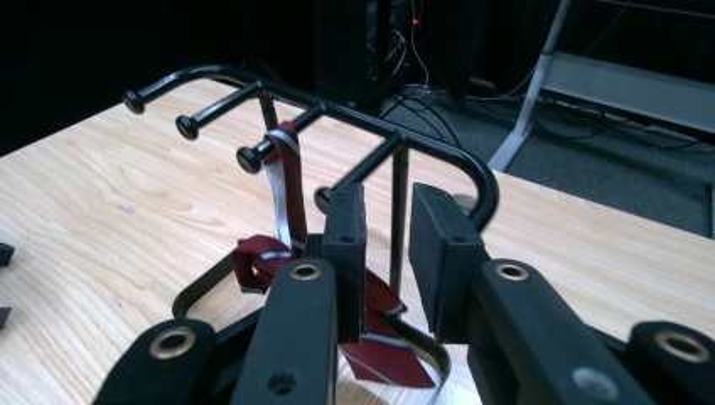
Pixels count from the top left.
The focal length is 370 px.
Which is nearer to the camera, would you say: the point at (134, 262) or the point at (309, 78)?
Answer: the point at (134, 262)
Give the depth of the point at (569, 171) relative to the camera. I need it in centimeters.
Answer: 144.0 cm
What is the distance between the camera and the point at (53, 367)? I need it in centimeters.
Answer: 27.8 cm
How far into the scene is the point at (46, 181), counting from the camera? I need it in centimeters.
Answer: 44.4 cm
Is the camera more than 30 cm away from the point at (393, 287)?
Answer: no
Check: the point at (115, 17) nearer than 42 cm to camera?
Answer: no
